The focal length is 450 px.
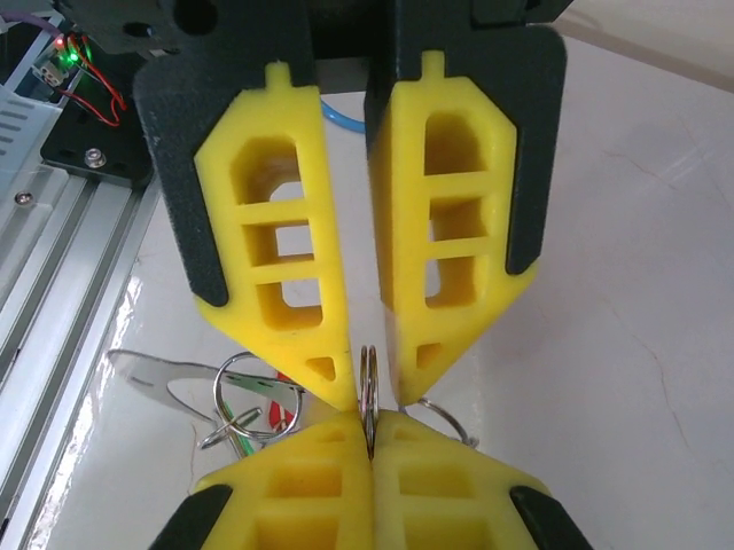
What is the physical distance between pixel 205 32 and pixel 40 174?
0.311 metres

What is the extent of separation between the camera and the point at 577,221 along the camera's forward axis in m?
0.415

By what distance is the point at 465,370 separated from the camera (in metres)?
0.322

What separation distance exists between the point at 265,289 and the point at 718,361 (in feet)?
1.480

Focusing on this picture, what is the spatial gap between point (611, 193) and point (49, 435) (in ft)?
1.618

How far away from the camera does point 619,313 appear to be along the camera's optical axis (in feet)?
1.250

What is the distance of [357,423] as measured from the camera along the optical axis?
8.5 cm

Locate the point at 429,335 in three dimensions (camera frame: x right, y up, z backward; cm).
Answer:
(1.2, -1.1, -8.5)

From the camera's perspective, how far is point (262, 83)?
6.6 cm

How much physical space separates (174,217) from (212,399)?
0.739 ft

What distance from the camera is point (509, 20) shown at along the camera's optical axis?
66 mm

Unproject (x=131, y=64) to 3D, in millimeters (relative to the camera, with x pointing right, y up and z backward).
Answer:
(-169, 152, -323)

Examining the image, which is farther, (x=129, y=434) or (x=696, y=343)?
(x=696, y=343)

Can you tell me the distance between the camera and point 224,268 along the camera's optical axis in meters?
0.076

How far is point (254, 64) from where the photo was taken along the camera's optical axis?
65 mm

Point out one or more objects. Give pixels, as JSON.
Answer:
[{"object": "keyring", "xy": [367, 375]}]

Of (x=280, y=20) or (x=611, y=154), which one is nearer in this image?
(x=280, y=20)

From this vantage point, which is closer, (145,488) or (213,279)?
(213,279)
